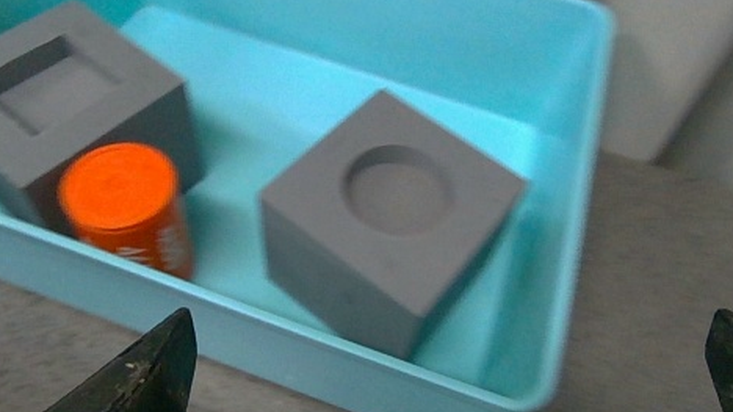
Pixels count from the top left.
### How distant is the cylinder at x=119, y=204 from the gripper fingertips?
Around 19.8 cm.

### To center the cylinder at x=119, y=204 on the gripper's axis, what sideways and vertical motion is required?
Left by 12.0 cm and down by 6.6 cm.

